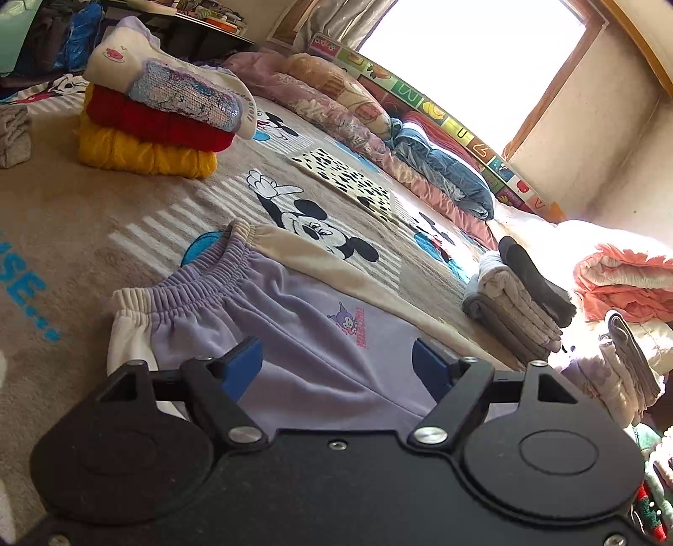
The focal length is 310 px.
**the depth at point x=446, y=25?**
~1240 millimetres

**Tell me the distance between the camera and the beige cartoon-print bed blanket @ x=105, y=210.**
~228 millimetres

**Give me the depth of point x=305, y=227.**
~429 millimetres

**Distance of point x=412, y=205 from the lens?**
~1015 millimetres

